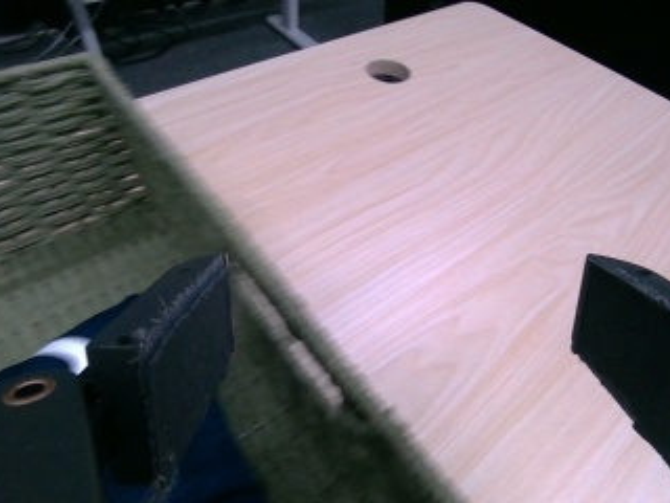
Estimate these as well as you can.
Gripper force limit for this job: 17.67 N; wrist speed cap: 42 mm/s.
Query: Which one is closer up, the spot at pixel <514, 269> or the spot at pixel <101, 357>?
Result: the spot at pixel <101, 357>
Query: depth from camera for the spot at pixel <396, 323>
Result: about 29.5 centimetres
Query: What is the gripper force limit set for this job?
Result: The gripper force limit is 17.67 N.
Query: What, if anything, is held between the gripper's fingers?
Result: Nothing is held between the gripper's fingers.
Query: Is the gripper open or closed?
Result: The gripper is open, with a wide gap between its two fingers.
Query: From where this photo was taken, how far away is the spot at pixel <428, 198>?
Result: about 37.1 centimetres
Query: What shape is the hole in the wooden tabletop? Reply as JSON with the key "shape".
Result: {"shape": "round"}
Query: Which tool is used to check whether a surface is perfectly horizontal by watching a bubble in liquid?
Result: A spirit level is used to check that a surface is horizontal.
Query: Estimate the distance from the camera to the navy cloth @ <237, 472>.
Result: about 23.2 centimetres
